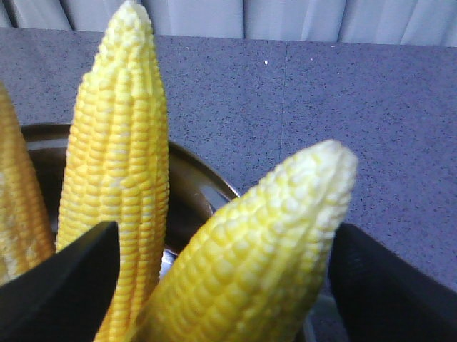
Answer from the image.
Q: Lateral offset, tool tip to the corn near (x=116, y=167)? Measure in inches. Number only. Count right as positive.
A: -1.8
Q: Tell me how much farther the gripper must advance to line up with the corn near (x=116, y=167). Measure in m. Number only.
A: 0.035
